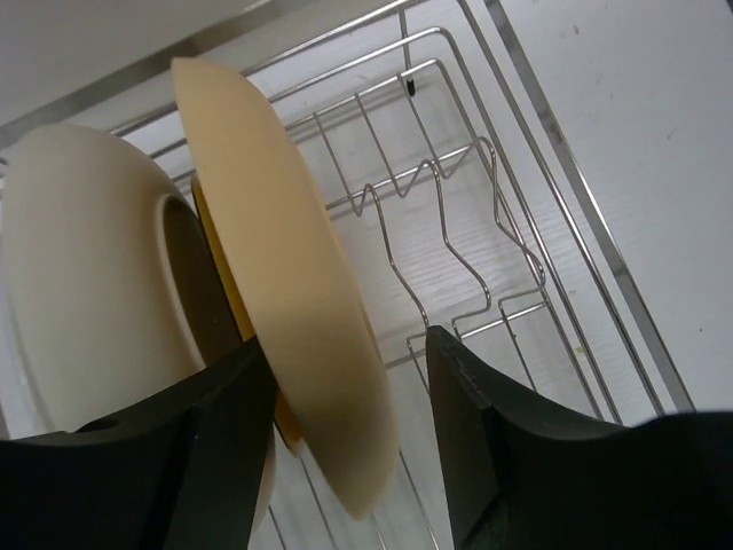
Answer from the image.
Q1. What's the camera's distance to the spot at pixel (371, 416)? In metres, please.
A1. roughly 0.119 m

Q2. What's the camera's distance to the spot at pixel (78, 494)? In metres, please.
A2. roughly 0.052 m

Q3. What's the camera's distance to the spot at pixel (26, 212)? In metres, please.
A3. roughly 0.131 m

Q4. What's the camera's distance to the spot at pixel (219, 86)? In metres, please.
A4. roughly 0.120 m

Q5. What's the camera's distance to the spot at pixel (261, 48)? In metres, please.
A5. roughly 0.308 m

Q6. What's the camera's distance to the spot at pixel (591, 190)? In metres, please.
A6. roughly 0.294 m

